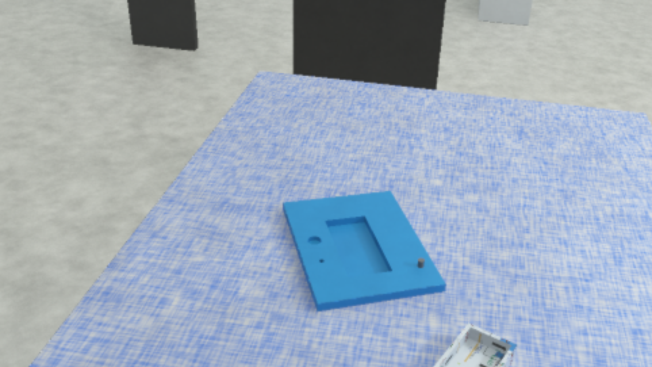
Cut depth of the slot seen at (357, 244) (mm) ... 9
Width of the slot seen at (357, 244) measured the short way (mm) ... 47
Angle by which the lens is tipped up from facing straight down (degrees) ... 59
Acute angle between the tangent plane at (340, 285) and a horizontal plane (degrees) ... 0
